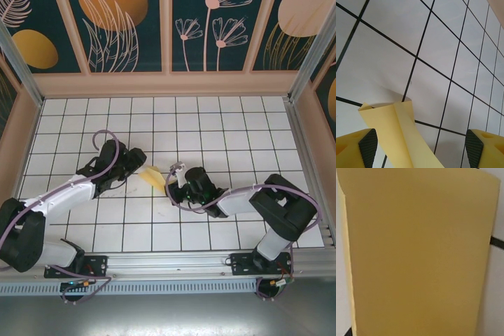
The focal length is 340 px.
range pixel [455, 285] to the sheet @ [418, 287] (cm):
1.6
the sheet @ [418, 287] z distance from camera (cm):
14.6
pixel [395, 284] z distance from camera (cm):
14.3
